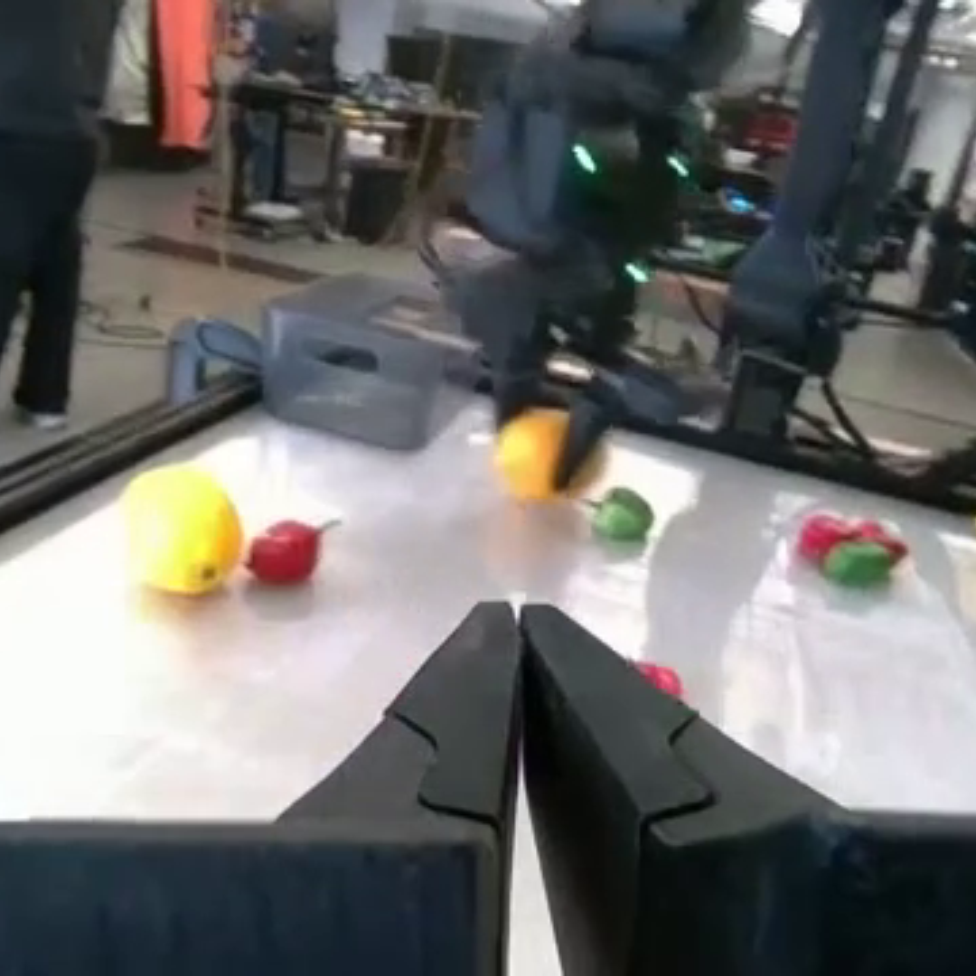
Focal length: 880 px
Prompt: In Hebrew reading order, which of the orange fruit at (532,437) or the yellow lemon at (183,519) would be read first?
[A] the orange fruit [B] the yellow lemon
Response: A

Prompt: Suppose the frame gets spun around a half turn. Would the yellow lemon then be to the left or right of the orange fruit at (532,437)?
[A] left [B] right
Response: B

